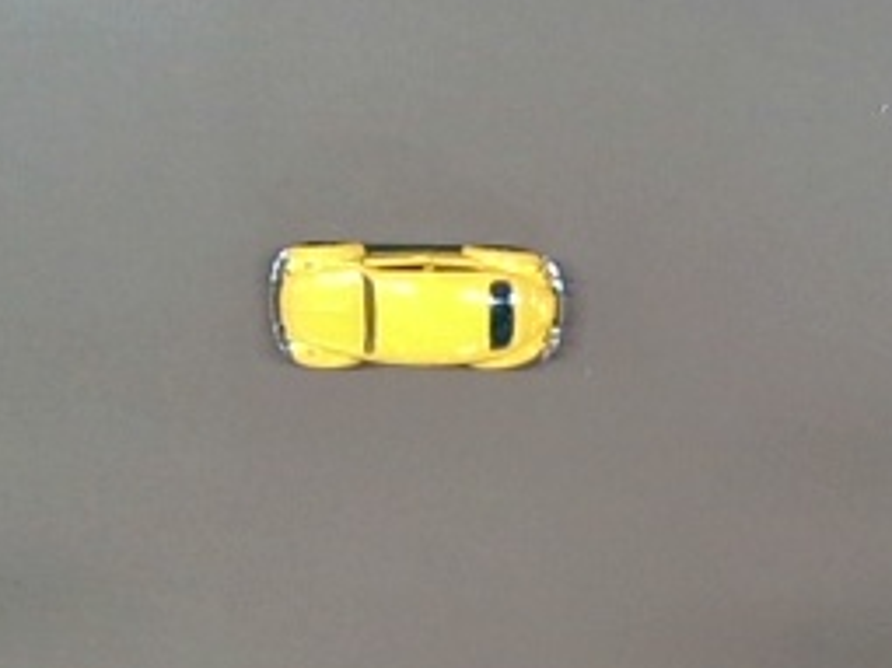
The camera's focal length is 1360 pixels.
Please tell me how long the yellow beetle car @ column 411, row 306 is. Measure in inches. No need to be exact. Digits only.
4
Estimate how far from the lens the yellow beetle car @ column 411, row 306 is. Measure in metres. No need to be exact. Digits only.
0.50
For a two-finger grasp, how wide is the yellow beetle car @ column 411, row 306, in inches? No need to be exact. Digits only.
2
